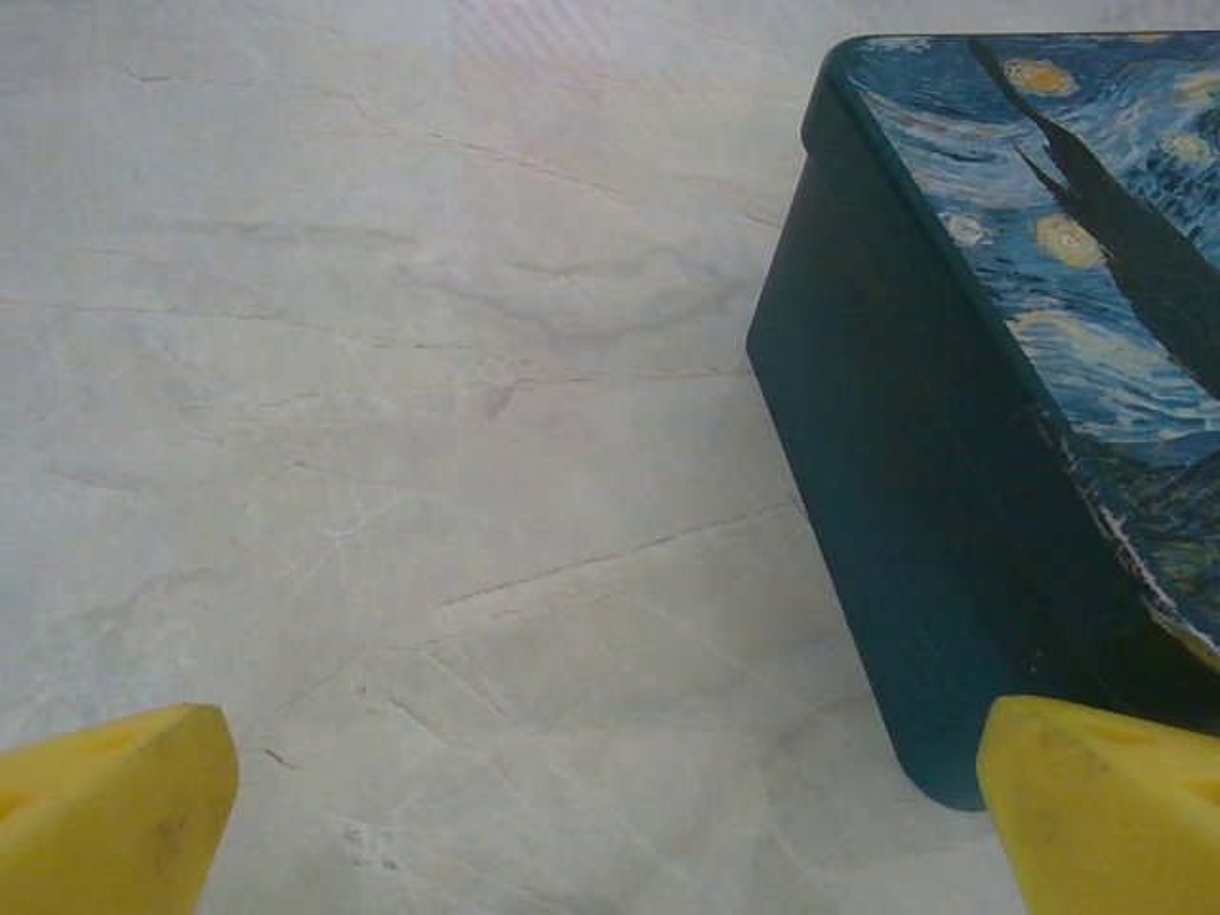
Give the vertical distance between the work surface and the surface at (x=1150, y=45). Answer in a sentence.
It's 3.0 inches up.
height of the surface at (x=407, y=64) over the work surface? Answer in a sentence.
It's 0.0 inches up.
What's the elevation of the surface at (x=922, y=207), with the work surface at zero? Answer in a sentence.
It's 2.9 inches up.
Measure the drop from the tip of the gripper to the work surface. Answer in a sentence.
The tips are 1.8 inches up.
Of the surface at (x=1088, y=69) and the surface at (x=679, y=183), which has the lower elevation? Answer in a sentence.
The surface at (x=679, y=183) is lower.
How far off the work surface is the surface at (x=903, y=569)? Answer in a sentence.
It's 1.1 inches up.
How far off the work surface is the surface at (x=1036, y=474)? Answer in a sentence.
Its height is 2.7 inches.
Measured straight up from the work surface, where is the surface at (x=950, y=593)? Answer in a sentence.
Its height is 1.5 inches.
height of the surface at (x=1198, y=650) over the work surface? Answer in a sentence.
It's 2.9 inches up.
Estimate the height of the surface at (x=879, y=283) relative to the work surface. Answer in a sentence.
It's 2.3 inches up.
